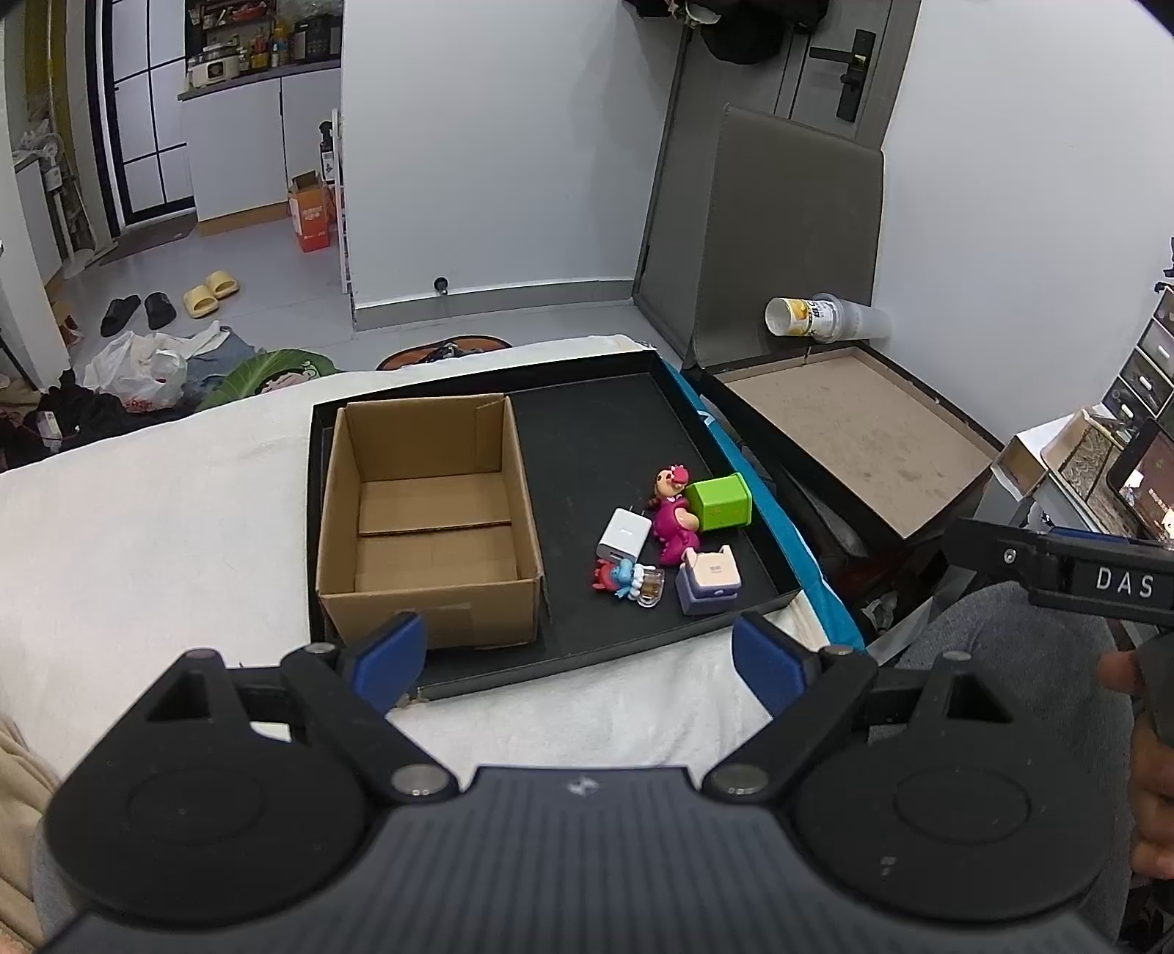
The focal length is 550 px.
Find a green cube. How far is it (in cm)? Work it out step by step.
Pixel: (719, 501)
Edge pixels: (691, 510), (751, 496)
Size in pixels = √((751 - 691)² + (510 - 496)²) = 62 px
Actual size ≈ 5.9 cm
Distance = focal length × actual size / size in pixels = 550 × 5.9 / 62 = 52.3 cm
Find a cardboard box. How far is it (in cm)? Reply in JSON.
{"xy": [425, 508], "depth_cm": 50.3}
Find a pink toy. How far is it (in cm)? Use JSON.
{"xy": [674, 525], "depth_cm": 49.3}
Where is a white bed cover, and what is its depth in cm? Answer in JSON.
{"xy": [161, 541], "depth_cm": 44.2}
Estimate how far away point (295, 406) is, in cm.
58.8
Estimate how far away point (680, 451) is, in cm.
59.7
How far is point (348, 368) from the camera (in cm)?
140.5
